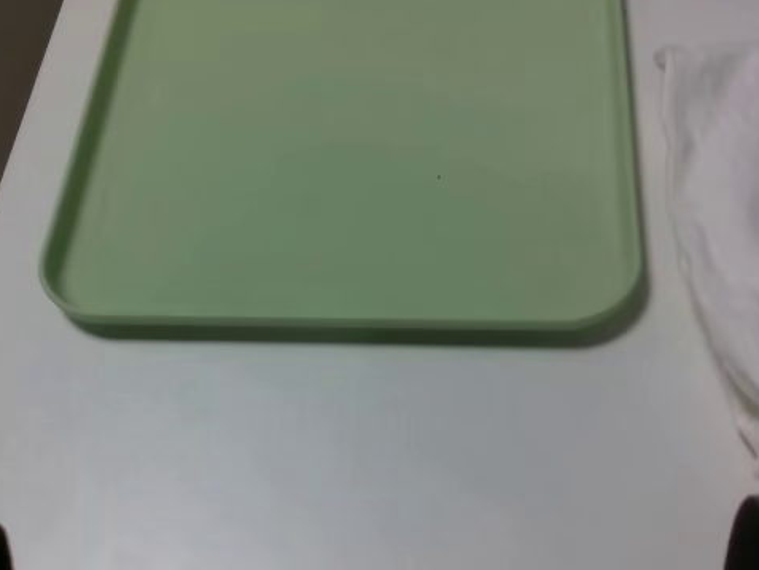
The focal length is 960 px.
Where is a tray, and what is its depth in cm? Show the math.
Location: (354, 136)
Edge pixels: (75, 150), (632, 150)
Span in pixels = 632 - 75 = 557 px
True span ~ 25.5 cm
Distance from the camera = focal length * true span / span in pixels = 960 * 25.5 / 557 = 43.9 cm
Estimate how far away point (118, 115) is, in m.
0.476
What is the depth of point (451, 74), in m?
0.459
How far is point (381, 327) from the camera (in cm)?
39.0
